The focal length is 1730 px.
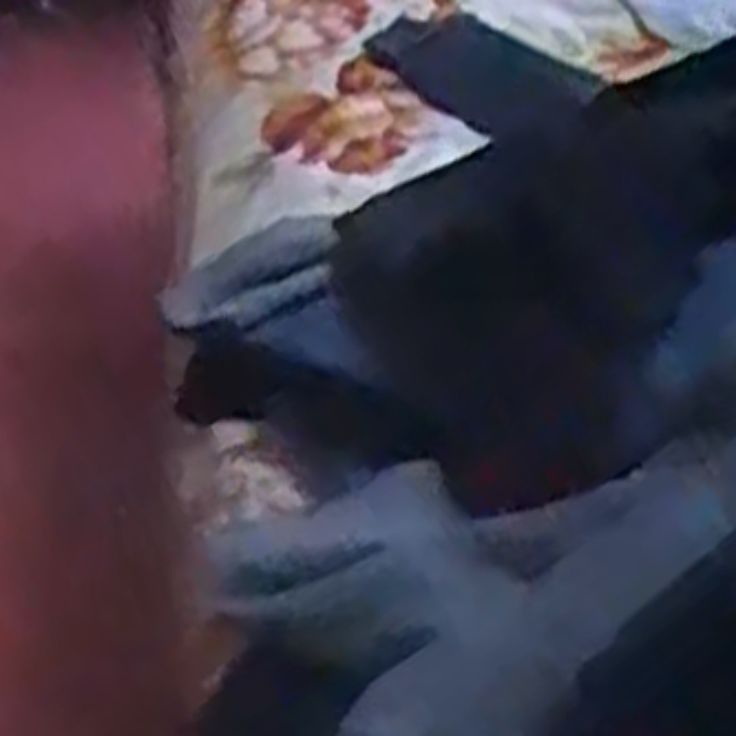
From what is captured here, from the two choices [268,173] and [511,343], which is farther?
[268,173]

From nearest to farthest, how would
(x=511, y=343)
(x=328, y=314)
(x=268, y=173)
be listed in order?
(x=511, y=343) < (x=328, y=314) < (x=268, y=173)

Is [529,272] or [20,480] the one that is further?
[20,480]

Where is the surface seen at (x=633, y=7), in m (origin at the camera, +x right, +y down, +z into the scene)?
(0.165, -0.225, 1.093)

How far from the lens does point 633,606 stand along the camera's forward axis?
0.59 m

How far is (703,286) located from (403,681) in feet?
0.58

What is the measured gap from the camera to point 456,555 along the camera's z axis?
0.65 metres

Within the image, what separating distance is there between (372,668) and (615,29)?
574mm

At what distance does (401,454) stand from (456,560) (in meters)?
0.09

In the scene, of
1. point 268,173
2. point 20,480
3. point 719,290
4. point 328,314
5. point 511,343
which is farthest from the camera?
point 20,480

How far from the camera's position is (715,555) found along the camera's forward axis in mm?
578

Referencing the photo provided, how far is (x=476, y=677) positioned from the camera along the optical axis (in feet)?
2.00

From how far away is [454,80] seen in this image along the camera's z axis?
1.06 metres

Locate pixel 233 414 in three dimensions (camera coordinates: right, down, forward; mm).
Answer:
(-65, 22, 833)

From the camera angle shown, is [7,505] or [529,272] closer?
[529,272]

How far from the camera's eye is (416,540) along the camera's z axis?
668 millimetres

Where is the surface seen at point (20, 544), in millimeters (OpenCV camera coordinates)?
(-258, 132, 1271)

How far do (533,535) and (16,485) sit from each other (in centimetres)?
74.7

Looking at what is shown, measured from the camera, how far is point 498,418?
68.3cm

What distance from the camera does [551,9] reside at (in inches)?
42.91

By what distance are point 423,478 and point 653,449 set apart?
116mm

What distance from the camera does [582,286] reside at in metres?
0.68
